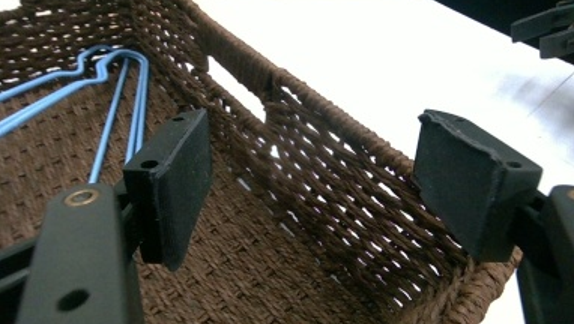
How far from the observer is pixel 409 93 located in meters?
0.39

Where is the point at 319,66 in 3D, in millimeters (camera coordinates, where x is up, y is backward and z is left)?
(119, -403, -41)

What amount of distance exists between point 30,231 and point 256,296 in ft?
0.52

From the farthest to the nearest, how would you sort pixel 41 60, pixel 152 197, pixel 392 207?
pixel 41 60, pixel 392 207, pixel 152 197

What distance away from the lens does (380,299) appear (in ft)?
0.66

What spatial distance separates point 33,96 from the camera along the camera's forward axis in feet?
0.98

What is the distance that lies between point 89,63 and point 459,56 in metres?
0.48

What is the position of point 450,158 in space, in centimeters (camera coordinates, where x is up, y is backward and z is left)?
(0.1, -9.2, -4.7)

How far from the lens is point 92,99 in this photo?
308 millimetres

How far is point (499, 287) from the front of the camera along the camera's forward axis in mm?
110

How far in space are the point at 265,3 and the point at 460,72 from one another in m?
0.30

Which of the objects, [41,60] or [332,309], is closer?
[332,309]

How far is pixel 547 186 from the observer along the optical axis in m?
0.32

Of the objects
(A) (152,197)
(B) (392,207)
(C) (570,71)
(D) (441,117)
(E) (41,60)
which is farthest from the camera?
(C) (570,71)

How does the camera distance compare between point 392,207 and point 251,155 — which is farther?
point 251,155

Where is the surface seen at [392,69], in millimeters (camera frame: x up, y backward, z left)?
(121, -421, -138)

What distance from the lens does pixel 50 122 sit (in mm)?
285

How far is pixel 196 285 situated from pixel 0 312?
157mm

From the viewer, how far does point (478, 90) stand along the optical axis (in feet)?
1.36

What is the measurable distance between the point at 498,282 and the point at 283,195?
0.486 ft

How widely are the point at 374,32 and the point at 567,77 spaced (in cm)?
28.8

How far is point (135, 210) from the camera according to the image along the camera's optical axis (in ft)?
0.25

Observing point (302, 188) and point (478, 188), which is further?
point (302, 188)
